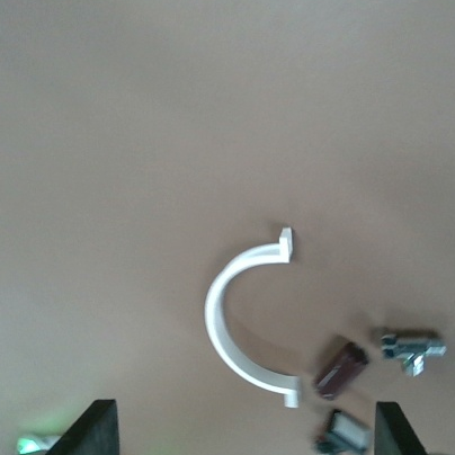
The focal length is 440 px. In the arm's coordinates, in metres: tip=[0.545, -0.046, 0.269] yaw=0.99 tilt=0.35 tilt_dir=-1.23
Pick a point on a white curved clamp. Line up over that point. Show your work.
White curved clamp: at (266, 255)
Where the gripper would land: (323, 225)
Offset right in the image ≈ -0.054 m
Offset up in the image ≈ -0.029 m
Image right, in the arm's axes = (cos(yaw), sin(yaw)) = (cos(0.99), sin(0.99)) = (0.549, 0.836)
Image up, in the arm's axes = (-sin(yaw), cos(yaw)) = (-0.836, 0.549)
Move = offset right × image right + offset up × image up = -0.054 × (0.549, 0.836) + (-0.029) × (-0.836, 0.549) = (-0.005, -0.061) m
Goal = tip + move = (0.545, -0.046) + (-0.005, -0.061) = (0.540, -0.107) m
Length of the move = √((-0.005)² + (-0.061)²) = 0.061 m
Already lined up (within 0.02 m)? 0.061 ≥ 0.02, so no
